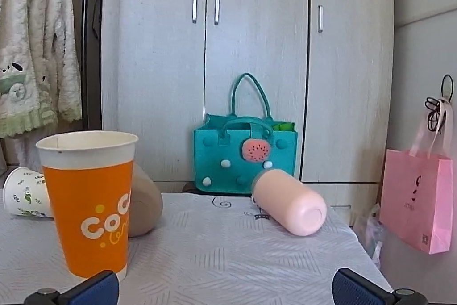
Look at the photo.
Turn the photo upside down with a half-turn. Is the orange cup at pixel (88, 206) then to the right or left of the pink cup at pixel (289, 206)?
Right

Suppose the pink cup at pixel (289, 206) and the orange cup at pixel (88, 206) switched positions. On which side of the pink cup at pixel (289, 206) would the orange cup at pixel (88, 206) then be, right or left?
Right

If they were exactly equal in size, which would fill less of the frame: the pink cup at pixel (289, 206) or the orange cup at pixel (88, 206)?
The pink cup

